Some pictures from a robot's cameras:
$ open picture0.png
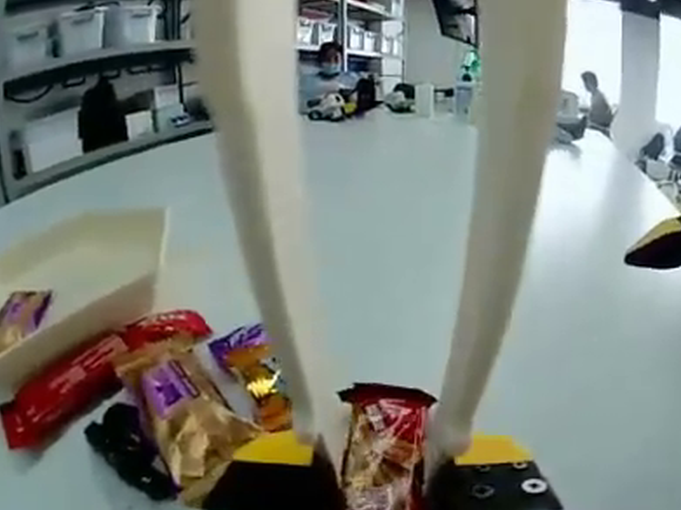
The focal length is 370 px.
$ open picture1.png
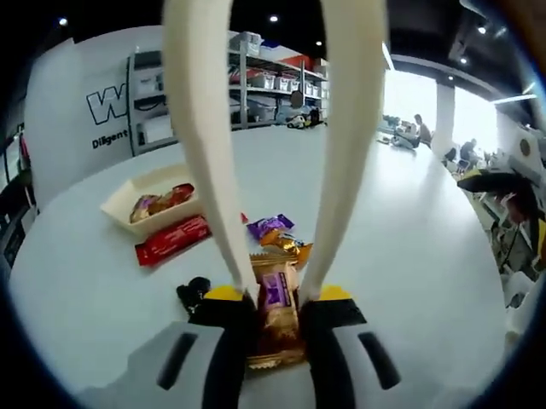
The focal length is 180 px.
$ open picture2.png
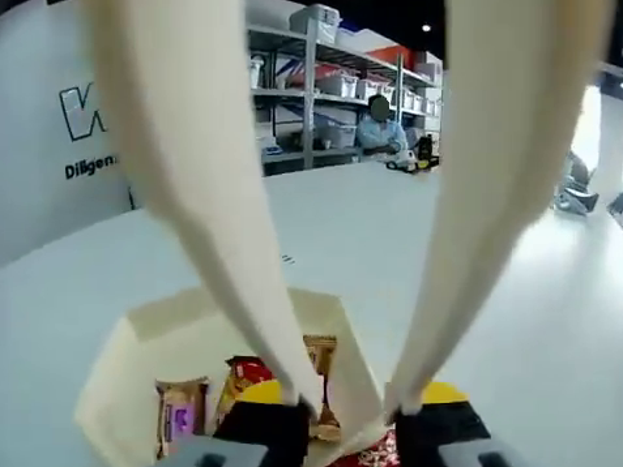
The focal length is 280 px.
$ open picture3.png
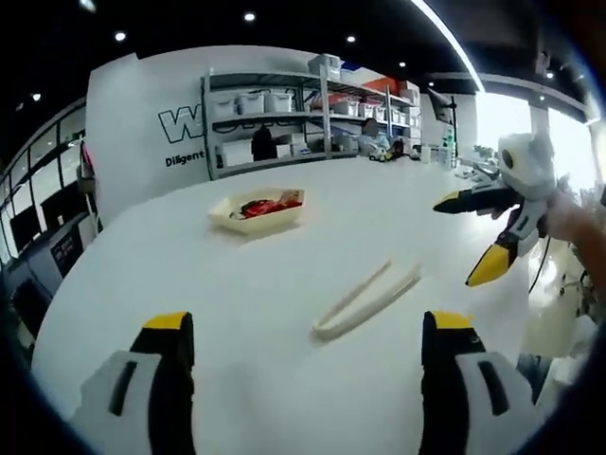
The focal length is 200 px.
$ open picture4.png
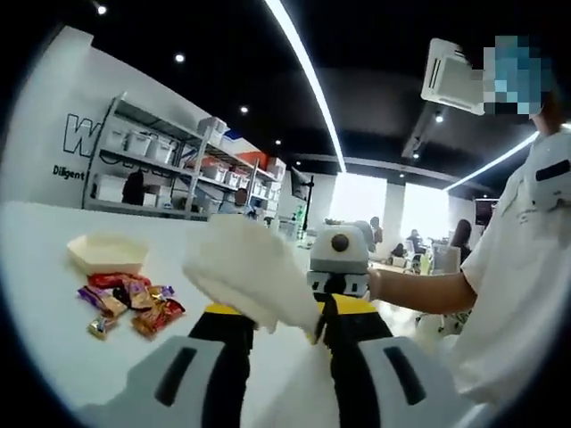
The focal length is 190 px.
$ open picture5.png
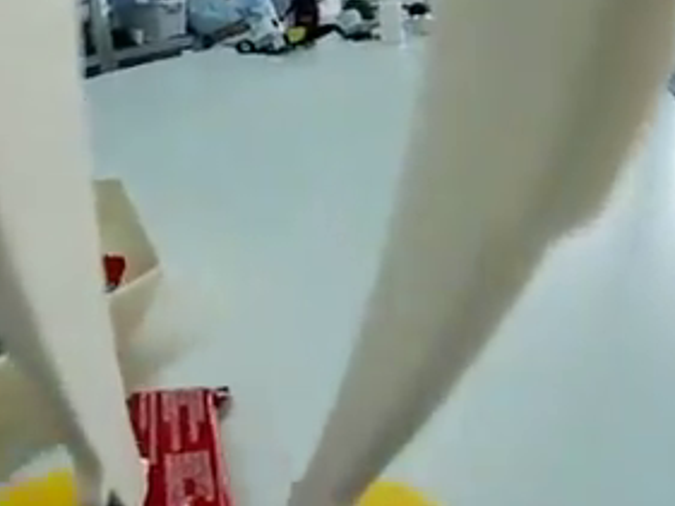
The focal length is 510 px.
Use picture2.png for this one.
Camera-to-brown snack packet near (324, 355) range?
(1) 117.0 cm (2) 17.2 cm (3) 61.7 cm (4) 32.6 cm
(2)

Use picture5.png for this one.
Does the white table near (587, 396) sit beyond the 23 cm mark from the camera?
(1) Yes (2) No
(2)

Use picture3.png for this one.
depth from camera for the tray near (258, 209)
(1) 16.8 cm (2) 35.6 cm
(2)

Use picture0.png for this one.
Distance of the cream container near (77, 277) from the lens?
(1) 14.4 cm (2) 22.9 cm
(2)

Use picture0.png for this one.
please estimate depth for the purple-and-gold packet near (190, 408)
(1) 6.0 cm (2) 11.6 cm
(2)

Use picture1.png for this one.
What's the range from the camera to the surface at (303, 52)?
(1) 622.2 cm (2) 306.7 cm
(2)

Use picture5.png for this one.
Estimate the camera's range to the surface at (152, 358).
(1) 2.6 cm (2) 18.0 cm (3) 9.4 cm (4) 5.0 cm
(2)

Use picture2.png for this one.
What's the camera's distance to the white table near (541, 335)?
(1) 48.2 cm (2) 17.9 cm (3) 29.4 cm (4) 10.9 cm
(2)

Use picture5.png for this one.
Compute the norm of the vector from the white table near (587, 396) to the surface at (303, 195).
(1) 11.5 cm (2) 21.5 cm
(2)

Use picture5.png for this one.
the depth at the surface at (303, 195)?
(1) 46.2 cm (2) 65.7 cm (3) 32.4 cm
(3)

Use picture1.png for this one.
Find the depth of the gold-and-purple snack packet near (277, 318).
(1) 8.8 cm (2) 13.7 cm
(1)

